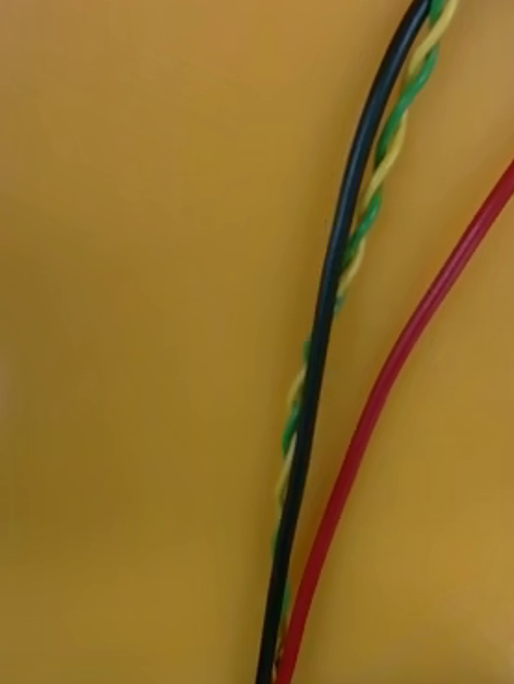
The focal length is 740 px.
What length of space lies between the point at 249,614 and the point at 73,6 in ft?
0.23

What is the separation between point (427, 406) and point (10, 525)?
50mm

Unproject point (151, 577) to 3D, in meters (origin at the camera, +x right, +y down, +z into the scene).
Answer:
(-0.013, 0.028, 0.087)

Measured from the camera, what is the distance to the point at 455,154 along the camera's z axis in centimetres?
7.4

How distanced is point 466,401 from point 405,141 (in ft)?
0.09

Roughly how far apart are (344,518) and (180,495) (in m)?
0.02

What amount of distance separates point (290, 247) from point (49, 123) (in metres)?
0.03

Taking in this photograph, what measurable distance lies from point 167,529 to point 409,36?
0.06 m

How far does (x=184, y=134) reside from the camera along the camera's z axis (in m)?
0.07

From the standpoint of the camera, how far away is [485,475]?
3.24 inches

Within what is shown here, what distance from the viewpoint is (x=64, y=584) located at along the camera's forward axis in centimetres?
8.8

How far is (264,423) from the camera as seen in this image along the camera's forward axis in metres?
0.08

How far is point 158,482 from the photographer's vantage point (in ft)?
0.28

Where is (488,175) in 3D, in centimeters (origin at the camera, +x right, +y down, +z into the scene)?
(2.3, -1.7, 7.4)

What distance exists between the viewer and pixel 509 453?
0.08 m

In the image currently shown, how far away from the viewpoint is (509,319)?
7.7 cm

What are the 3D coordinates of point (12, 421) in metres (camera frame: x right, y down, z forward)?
(-0.027, 0.009, 0.083)

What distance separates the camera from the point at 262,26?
72mm
